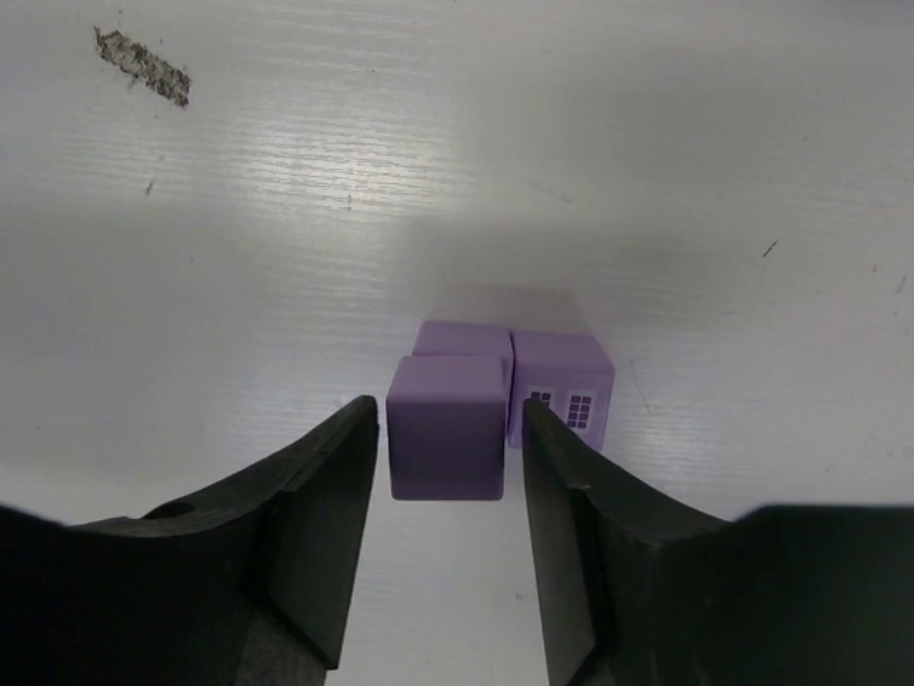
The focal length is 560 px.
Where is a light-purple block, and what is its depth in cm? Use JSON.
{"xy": [446, 399], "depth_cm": 13.5}
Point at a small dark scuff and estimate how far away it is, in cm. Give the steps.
Pixel: (119, 50)
Opposite edges: (96, 36), (187, 94)
Span in pixels = √((187 − 96)² + (94 − 36)²) = 108 px
True span ≈ 3.1 cm
Depth = focal length × true span ÷ span in pixels = 560 × 3.1 ÷ 108 = 16.1 cm
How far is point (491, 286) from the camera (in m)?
0.188
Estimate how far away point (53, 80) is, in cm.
17.1
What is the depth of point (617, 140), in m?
0.173
